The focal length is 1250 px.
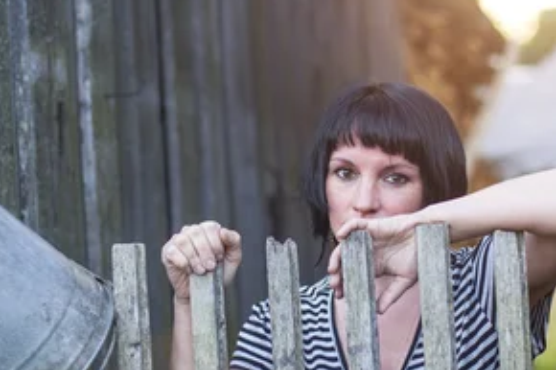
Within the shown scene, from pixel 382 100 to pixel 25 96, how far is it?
1054 millimetres

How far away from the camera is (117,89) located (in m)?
4.17

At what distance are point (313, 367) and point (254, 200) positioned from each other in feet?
7.49

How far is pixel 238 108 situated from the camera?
5121 mm

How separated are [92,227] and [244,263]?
50.0 inches

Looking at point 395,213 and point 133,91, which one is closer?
point 395,213

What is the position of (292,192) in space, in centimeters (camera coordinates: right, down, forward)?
(7, 3, 569)

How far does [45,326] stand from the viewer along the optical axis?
95.5 inches

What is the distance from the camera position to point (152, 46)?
4453mm

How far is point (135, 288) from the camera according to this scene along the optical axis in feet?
8.59

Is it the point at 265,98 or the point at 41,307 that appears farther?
the point at 265,98

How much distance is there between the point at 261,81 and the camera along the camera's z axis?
5396 mm

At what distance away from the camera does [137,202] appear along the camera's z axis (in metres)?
4.26

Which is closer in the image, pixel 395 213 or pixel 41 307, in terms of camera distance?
pixel 41 307

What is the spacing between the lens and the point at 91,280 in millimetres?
2605

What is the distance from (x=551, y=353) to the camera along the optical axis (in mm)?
15753

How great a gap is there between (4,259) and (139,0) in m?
2.13

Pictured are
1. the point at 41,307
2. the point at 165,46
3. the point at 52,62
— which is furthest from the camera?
the point at 165,46

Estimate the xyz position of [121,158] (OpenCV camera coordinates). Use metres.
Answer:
(-0.51, -0.09, 4.17)

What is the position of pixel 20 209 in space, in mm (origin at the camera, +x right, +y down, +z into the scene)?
(-689, 67, 3403)

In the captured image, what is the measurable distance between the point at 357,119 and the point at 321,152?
15 centimetres

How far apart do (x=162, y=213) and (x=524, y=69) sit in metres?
37.3

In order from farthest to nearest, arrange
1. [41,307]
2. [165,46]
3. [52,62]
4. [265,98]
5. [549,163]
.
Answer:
[549,163]
[265,98]
[165,46]
[52,62]
[41,307]
